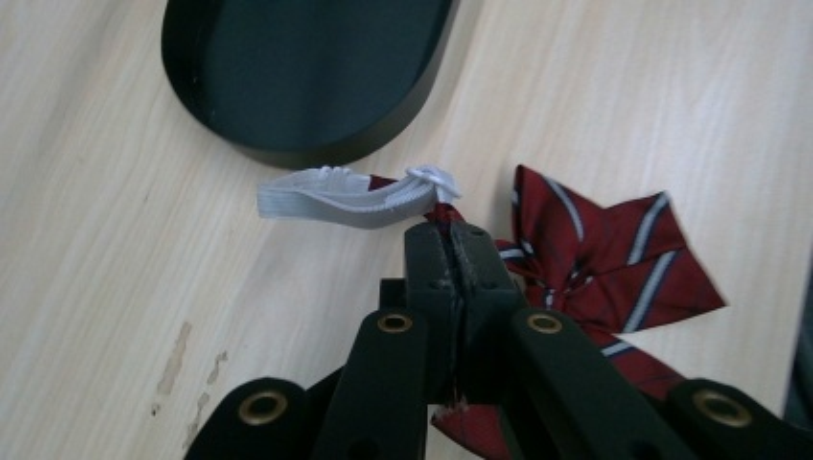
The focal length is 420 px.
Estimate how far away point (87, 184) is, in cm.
24.8
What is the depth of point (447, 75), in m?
0.237
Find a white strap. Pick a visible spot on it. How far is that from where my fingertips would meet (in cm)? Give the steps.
Where the fingertips would meet: pixel (442, 257), depth ≈ 11.4 cm
White strap: pixel (323, 194), depth ≈ 15.8 cm
Forward = object depth − fingertip depth = 15.8 − 11.4 = 4.4 cm
Right of the fingertips ≈ -4.1 cm
Down from the fingertips ≈ -2.1 cm
Total distance = √(forward² + right² + down²) = √(4.4² + (-4.1)² + (-2.1)²) = 6.4 cm
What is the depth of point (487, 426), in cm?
19.4
